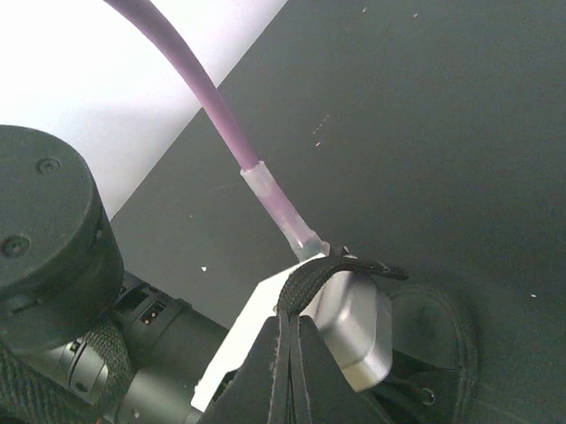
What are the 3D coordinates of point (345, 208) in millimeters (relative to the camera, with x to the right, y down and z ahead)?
(66, -4, 350)

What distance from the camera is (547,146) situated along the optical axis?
0.276 meters

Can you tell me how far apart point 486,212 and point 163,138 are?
55.9 centimetres

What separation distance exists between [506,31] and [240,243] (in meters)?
0.355

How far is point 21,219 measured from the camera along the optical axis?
10.1 cm

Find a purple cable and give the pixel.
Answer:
(190, 79)

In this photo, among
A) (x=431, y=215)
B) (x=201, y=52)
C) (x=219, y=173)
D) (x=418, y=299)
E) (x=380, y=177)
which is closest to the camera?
(x=418, y=299)

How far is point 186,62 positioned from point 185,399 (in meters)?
0.127

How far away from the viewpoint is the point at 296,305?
9.5cm

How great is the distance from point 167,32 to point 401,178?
274mm

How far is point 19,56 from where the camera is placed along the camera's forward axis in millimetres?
478

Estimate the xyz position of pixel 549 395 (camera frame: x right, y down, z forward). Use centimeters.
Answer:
(16.7, 11.3, 21.2)

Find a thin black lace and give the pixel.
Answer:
(336, 265)

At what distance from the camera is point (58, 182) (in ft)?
0.356

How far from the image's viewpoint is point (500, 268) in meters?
0.256

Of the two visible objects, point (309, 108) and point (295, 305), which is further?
point (309, 108)

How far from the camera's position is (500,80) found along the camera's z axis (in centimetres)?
32.3

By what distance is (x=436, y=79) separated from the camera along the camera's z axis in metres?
0.361

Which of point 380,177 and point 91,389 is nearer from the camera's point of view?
point 91,389
